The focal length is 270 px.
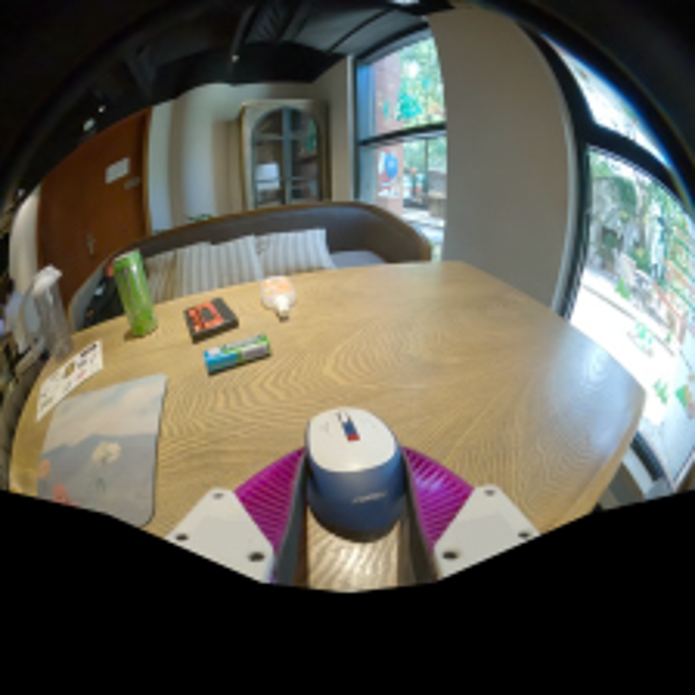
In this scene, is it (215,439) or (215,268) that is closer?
(215,439)

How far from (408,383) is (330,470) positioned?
17.7 centimetres

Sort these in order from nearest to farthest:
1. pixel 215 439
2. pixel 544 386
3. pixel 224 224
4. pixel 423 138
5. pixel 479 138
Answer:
pixel 215 439, pixel 544 386, pixel 479 138, pixel 224 224, pixel 423 138

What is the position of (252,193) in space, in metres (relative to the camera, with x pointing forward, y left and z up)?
(2.031, 0.846, 1.360)

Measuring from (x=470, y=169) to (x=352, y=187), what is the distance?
1318 millimetres

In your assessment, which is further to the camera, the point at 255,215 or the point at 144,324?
the point at 255,215

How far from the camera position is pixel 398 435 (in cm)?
22.5

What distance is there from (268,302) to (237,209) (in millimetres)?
2577

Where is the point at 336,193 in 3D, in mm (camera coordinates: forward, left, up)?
(2258, 106, 1431)

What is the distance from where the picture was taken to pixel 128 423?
0.218 m

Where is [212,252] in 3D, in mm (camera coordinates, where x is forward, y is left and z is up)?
(1119, 642, 446)

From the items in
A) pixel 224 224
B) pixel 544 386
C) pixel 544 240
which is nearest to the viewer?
pixel 544 386

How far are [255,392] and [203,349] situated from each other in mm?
135

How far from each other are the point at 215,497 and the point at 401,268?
2.003 feet

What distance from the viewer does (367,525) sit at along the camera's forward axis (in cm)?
12.6

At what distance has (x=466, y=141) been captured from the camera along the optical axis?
891 millimetres

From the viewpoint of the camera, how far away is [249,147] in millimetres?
1816

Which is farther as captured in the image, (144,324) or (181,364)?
(144,324)

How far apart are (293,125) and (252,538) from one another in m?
2.879

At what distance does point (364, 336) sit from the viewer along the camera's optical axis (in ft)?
1.184

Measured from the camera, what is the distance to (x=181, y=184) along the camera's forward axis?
6.339 feet

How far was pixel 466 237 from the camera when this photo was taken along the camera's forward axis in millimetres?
1128

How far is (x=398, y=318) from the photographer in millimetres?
406
